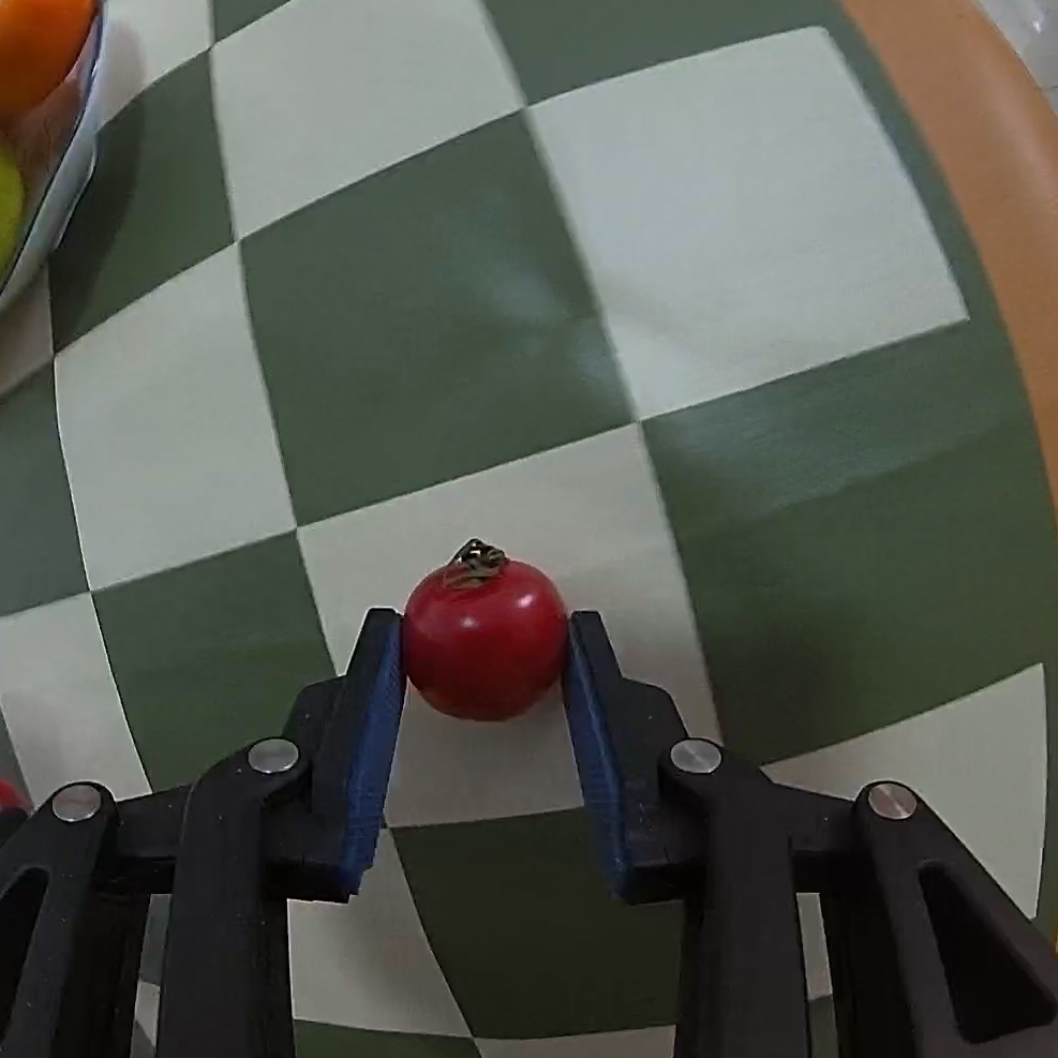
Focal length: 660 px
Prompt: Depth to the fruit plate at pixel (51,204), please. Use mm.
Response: The depth is 152 millimetres.

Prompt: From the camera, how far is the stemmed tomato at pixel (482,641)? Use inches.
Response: Somewhere near 4.2 inches.

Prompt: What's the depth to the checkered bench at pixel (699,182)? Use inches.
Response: It's 4.9 inches away.

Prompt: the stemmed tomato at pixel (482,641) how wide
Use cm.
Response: 3.1 centimetres

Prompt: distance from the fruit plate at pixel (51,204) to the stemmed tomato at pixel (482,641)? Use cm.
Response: Somewhere around 16.9 centimetres.

